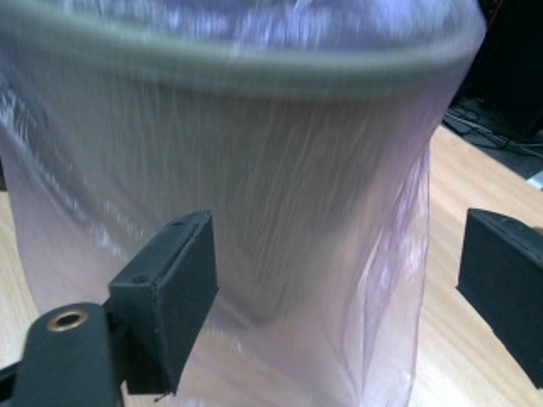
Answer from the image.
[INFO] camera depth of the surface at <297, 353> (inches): 9.2
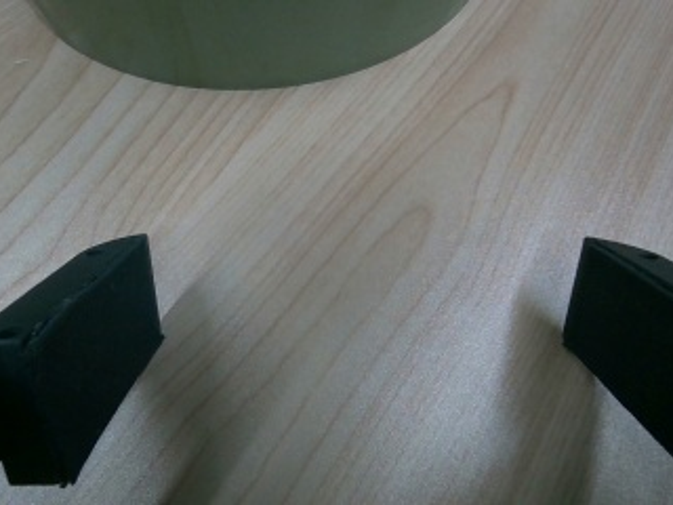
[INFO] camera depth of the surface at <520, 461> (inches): 3.5
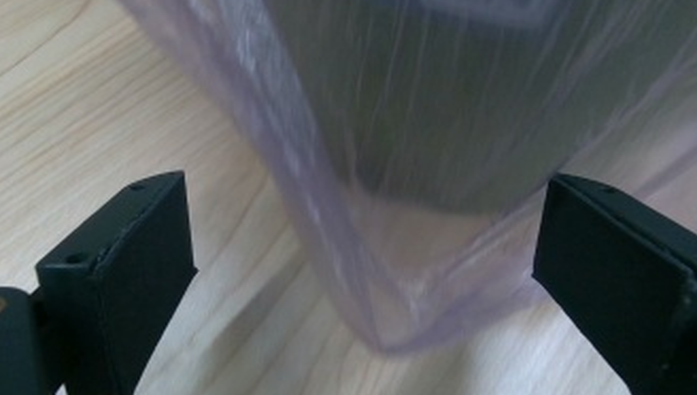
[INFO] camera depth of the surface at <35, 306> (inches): 2.4
